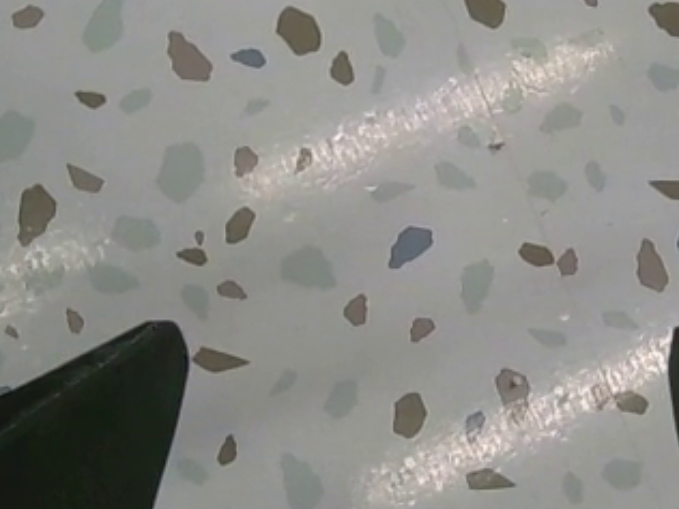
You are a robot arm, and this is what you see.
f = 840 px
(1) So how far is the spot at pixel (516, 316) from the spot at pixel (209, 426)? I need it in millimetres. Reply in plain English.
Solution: The distance from the spot at pixel (516, 316) to the spot at pixel (209, 426) is 115 mm.
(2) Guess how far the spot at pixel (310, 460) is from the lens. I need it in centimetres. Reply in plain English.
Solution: The z-distance from the camera to the spot at pixel (310, 460) is 30.2 cm.
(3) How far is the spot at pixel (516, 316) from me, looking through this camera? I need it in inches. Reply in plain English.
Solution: Along the camera's viewing axis, the spot at pixel (516, 316) is 12.1 in out.
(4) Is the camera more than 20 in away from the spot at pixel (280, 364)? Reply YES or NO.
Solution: NO
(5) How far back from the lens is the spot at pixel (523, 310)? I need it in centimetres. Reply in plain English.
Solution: The camera sees the spot at pixel (523, 310) at a depth of 30.7 cm.
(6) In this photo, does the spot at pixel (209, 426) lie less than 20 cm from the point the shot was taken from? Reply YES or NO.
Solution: NO
